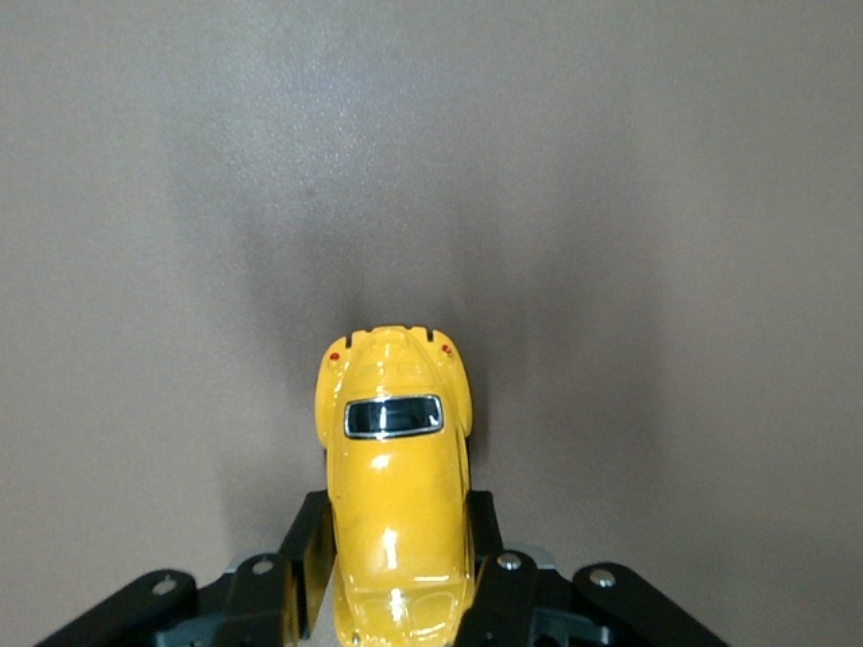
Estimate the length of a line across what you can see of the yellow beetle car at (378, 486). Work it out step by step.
Actual size: about 3.8 cm
Edge pixels: (327, 487), (468, 485)
Size in the image = sqrt((468 - 327)^2 + (487 - 485)^2) = 141 px
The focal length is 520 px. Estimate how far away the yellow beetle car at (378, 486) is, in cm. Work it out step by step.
Depth = focal length * actual size / size in the image = 520 * 3.8 / 141 = 14.0 cm
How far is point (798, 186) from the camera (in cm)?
16.9
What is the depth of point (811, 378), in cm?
18.0
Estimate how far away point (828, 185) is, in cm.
17.0
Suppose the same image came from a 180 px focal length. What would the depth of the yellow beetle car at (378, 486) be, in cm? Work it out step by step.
Depth = focal length * actual size / size in the image = 180 * 3.8 / 141 = 4.9 cm
